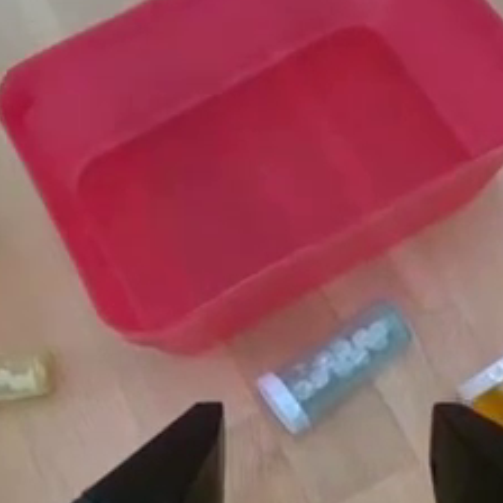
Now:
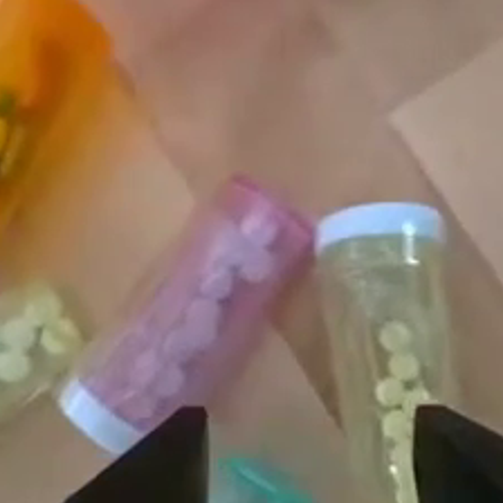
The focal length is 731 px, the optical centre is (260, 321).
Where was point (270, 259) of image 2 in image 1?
out of view
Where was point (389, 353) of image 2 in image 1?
out of view
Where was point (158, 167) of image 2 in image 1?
out of view
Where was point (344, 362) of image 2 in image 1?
out of view
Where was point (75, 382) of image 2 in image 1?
out of view
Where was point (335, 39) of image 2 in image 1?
[290, 465]
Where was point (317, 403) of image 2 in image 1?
out of view
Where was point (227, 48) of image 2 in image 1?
[227, 461]
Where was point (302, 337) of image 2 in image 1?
out of view
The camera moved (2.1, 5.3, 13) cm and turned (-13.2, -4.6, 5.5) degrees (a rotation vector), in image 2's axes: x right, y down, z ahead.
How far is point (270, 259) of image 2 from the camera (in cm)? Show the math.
Same point in image 1: out of view, so can't triangulate
Estimated depth ≈ 15.8 cm
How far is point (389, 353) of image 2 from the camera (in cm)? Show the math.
Same point in image 1: out of view, so can't triangulate
Estimated depth ≈ 15.0 cm
